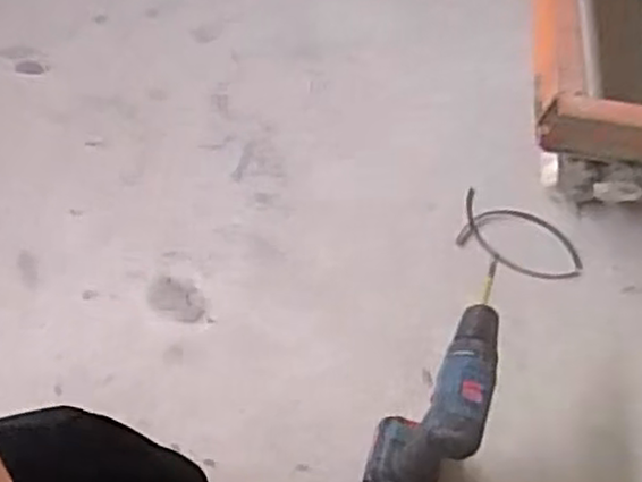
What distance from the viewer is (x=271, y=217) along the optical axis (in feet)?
3.56

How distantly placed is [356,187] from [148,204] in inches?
11.08

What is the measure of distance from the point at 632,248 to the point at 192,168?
0.58 metres

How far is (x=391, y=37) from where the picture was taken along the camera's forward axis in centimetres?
131.6

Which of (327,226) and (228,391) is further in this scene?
(327,226)

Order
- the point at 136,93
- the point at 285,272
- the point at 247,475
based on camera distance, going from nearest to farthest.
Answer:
the point at 247,475, the point at 285,272, the point at 136,93

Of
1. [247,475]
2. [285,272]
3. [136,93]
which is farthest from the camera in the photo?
[136,93]

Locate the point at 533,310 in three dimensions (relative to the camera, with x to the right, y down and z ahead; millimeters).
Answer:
(262, 92, 1104)

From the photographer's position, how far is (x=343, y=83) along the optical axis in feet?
4.04

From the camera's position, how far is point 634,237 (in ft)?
3.86

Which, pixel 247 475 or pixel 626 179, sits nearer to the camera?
pixel 247 475

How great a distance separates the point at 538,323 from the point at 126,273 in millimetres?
524

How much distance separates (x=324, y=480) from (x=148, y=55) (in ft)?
2.23

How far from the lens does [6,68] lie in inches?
45.19

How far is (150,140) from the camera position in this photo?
1.12 metres

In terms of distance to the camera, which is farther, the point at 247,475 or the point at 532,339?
the point at 532,339

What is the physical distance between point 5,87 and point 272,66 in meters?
0.39

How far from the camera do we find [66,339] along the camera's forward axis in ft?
3.03

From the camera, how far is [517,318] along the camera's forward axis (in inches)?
43.07

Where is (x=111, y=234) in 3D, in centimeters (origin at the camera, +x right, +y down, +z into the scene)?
(-26.6, -1.1, 101.4)

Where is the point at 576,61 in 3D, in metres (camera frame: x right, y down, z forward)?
(0.293, -0.207, 1.088)

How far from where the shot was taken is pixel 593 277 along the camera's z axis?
3.744 feet

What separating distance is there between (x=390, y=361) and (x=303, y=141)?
1.104ft
